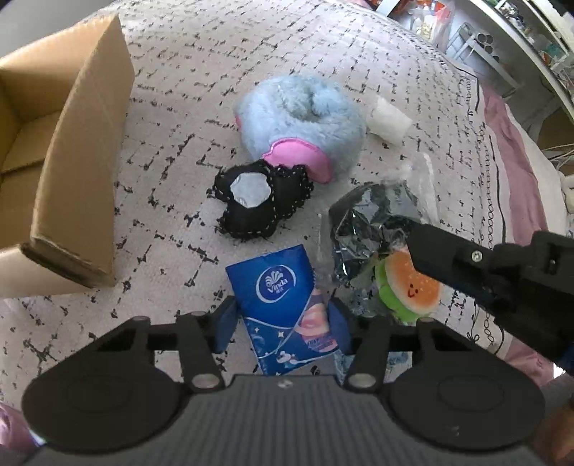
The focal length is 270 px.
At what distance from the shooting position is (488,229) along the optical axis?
262 millimetres

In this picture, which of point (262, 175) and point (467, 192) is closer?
point (262, 175)

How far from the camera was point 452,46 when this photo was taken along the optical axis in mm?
721

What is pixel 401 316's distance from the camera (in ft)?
0.550

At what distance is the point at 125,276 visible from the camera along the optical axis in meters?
0.155

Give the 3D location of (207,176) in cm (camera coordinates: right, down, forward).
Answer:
(-5.7, -4.7, 19.0)

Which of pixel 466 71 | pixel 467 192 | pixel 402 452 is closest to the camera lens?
pixel 402 452

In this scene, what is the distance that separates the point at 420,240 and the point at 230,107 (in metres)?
0.193

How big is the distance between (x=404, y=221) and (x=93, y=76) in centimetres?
19.9

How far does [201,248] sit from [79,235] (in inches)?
3.27

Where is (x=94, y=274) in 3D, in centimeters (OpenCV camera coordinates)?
(-10.3, 1.9, 11.7)

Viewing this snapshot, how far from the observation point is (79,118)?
0.099 metres

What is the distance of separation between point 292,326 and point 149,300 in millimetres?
94

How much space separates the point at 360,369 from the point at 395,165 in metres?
0.220

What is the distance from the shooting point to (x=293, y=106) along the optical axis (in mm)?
155

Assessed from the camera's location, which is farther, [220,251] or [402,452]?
[220,251]

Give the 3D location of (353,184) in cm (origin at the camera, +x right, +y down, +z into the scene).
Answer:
(5.8, -4.5, 21.4)

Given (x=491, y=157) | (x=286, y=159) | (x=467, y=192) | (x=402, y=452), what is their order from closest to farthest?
(x=402, y=452) → (x=286, y=159) → (x=467, y=192) → (x=491, y=157)

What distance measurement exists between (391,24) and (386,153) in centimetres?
43.7

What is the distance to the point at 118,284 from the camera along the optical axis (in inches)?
5.99

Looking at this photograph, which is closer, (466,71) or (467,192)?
(467,192)

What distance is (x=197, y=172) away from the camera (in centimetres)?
19.0

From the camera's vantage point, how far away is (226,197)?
17.8 cm
